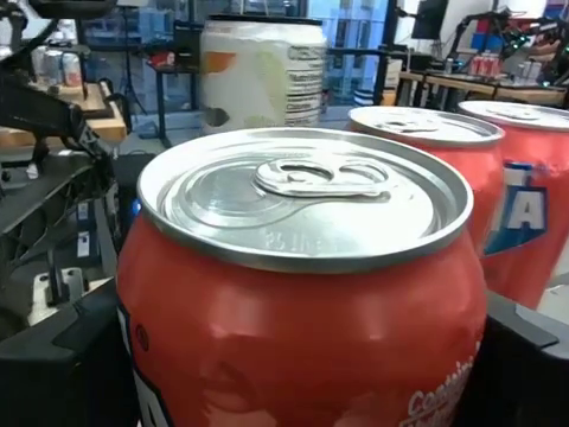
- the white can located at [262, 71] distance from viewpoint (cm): 16
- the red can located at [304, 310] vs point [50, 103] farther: point [50, 103]
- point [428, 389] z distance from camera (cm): 6
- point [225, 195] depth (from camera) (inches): 3
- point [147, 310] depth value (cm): 6
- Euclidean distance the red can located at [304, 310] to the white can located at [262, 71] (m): 0.13
